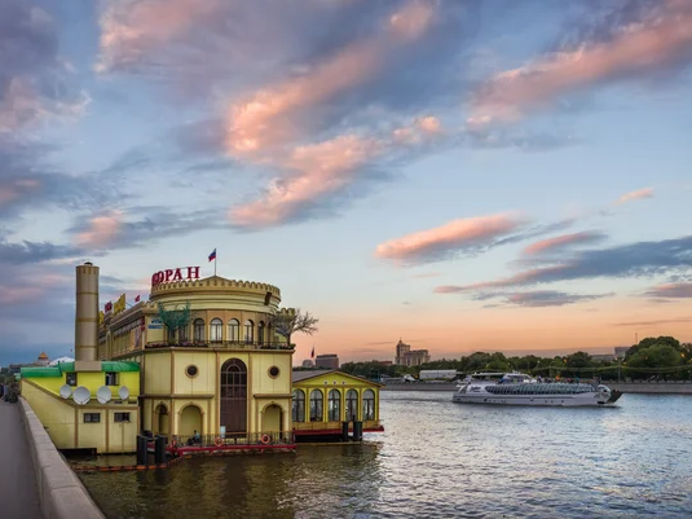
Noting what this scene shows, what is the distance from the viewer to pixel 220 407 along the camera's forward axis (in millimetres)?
53802

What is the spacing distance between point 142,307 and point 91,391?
7662mm

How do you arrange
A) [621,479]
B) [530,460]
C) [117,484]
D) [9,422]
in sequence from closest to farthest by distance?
[9,422], [117,484], [621,479], [530,460]

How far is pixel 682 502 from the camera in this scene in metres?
42.0

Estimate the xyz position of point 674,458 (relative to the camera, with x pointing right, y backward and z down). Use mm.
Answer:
(28881, -61781, 17529)

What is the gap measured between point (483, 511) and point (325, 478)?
11.9 metres

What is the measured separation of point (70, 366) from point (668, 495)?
43.0 m

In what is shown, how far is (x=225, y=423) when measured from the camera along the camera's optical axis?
5395 cm

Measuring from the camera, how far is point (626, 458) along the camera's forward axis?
61.8 m

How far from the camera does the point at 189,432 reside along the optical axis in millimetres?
53892

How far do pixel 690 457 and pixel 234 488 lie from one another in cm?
4281

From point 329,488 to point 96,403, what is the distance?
19.6 metres

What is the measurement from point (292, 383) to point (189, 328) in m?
10.6

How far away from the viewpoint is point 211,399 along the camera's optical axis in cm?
5331

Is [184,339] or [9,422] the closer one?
[9,422]

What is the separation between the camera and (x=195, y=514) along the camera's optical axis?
35589 millimetres

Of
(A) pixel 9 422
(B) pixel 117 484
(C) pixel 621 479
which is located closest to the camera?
(A) pixel 9 422

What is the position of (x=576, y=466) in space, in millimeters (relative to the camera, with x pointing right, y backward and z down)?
(18519, -56623, 16663)

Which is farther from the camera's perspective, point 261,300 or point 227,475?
point 261,300

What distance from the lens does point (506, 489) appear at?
45.4 m

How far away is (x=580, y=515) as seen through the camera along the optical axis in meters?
37.8

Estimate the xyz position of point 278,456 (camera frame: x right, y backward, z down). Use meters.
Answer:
(-5.08, -53.40, 14.86)

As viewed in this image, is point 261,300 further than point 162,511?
Yes
